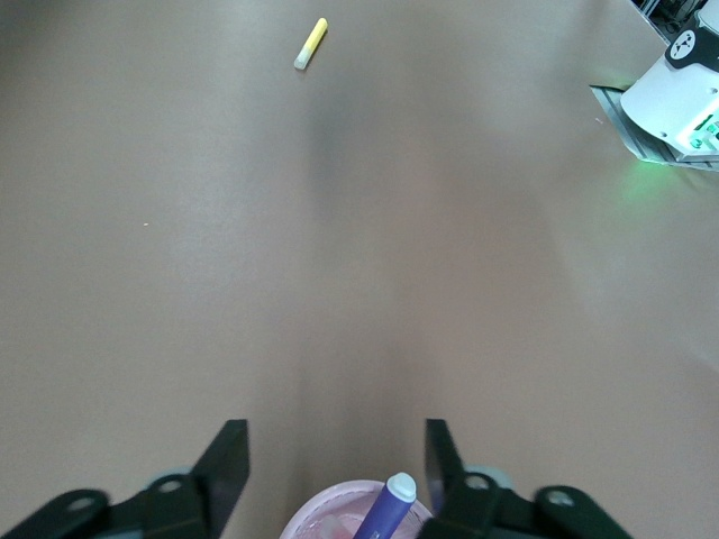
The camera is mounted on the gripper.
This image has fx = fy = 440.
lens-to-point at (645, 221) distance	560 mm
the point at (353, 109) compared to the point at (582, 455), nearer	the point at (582, 455)
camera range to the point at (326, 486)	308 mm
